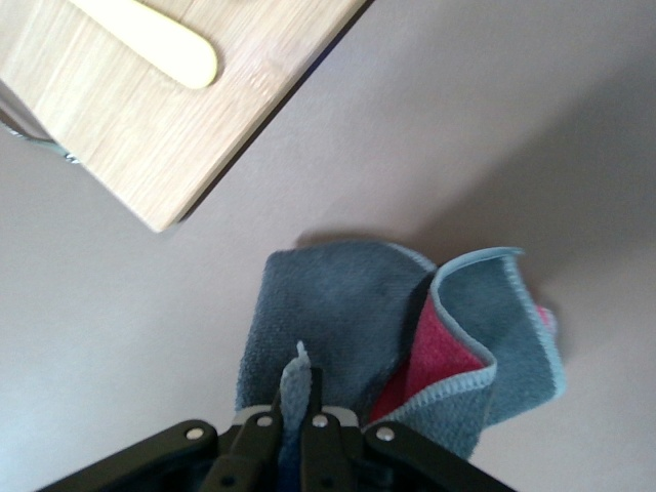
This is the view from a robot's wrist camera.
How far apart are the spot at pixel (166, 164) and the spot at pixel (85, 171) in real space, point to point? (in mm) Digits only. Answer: 64
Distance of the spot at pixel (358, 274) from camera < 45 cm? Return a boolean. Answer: True
